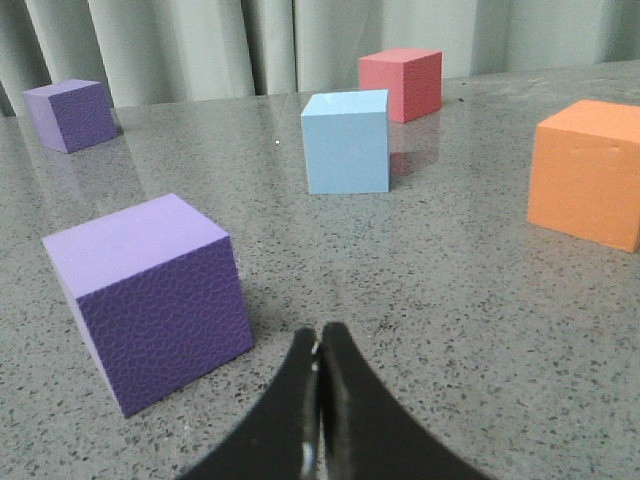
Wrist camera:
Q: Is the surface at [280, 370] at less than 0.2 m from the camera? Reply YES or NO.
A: YES
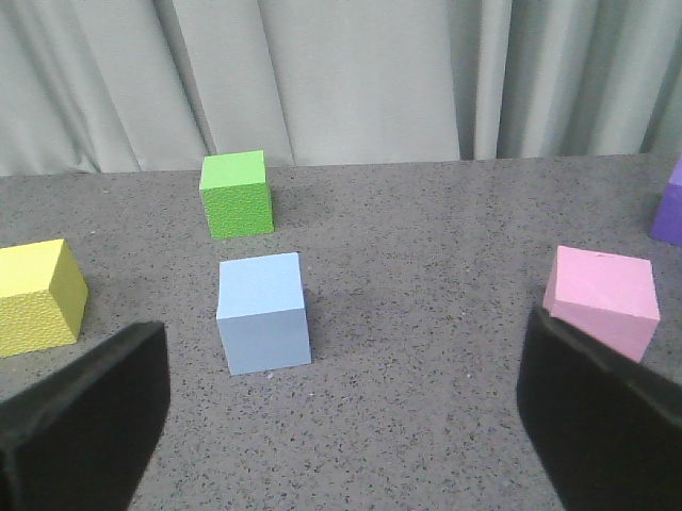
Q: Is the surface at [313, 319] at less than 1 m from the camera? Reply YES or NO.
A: YES
